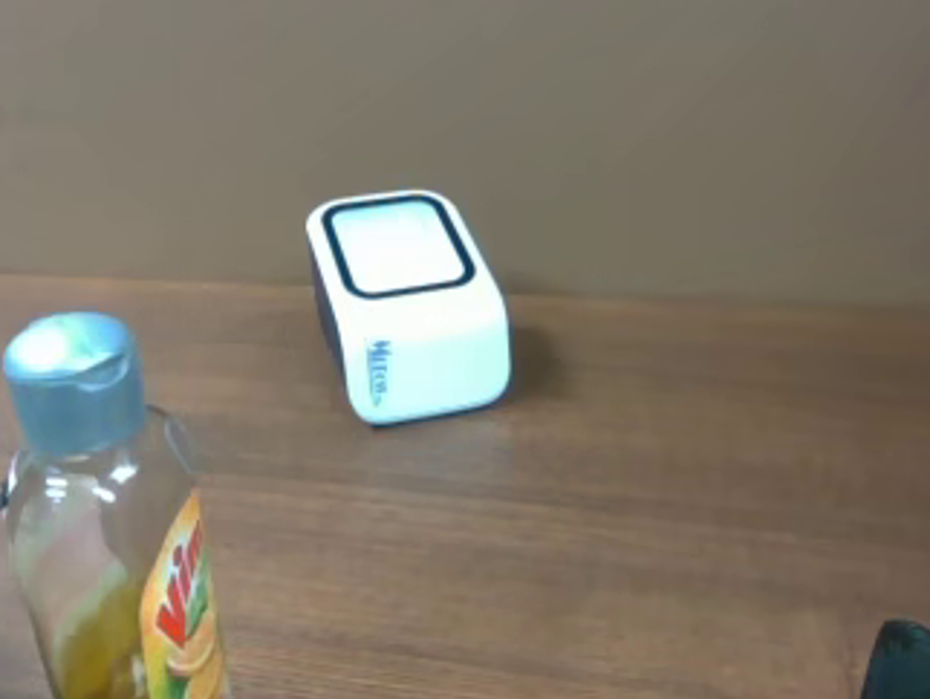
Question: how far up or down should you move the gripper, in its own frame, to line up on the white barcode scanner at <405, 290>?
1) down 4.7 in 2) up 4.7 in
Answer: 1)

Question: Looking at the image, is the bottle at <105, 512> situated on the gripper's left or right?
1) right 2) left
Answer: 2)

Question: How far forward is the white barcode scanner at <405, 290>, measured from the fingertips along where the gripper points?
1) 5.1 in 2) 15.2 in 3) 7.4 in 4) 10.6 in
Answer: 2)

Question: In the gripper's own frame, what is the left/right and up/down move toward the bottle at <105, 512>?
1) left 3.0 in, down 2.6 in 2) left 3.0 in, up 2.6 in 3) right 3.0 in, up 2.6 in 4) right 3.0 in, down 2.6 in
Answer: 1)

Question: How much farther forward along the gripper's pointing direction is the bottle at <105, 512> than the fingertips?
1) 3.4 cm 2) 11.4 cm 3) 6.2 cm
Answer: 2)

